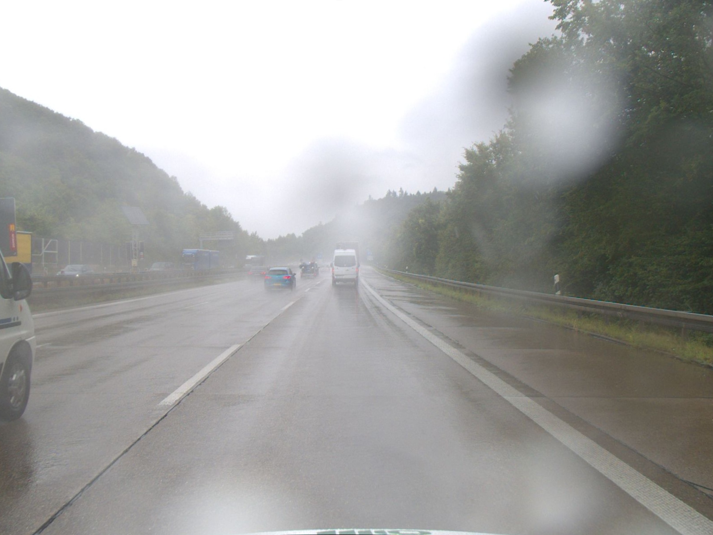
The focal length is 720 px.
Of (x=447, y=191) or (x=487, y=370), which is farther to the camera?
(x=447, y=191)

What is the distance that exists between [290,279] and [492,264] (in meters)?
12.9

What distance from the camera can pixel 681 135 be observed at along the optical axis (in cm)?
2166

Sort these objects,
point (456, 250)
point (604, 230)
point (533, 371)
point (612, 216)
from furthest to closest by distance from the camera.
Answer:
point (456, 250) → point (612, 216) → point (604, 230) → point (533, 371)

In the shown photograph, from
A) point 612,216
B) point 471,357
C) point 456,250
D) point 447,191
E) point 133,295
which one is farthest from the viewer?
point 456,250

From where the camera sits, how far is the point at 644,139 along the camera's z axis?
2135 cm

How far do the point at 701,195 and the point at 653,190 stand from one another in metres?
1.74

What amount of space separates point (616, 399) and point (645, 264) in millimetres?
16382

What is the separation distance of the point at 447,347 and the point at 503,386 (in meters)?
4.41

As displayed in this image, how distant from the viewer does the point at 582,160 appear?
27556 millimetres

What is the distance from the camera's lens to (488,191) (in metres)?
45.3

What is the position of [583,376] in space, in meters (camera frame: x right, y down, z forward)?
(3.13, 1.43, 10.00)

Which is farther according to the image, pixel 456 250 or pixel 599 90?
pixel 456 250

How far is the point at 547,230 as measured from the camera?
32.2 meters

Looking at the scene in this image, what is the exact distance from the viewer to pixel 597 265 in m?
26.6

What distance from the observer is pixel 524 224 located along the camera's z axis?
3857 centimetres

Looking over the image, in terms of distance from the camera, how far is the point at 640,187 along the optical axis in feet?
75.2

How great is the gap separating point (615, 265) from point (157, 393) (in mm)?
20417

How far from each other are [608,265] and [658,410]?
2067cm

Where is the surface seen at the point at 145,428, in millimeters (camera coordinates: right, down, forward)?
(-1918, 1397, 6511)

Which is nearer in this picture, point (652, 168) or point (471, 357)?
point (471, 357)

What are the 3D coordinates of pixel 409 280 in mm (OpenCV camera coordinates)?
(4402, 1050, 59654)

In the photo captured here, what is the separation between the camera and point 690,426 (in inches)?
279
